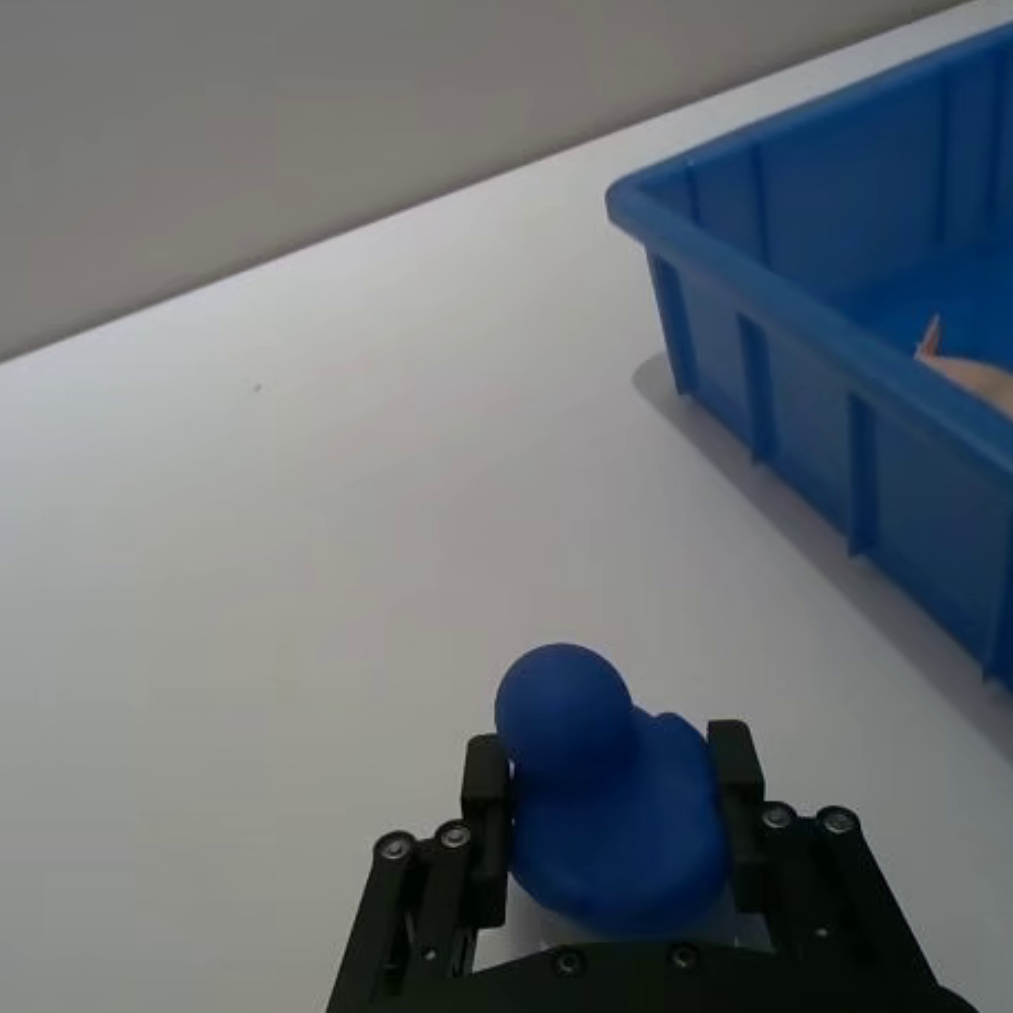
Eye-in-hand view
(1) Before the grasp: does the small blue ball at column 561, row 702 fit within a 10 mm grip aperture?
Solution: No
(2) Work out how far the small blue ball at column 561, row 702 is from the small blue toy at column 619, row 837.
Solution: 26 mm
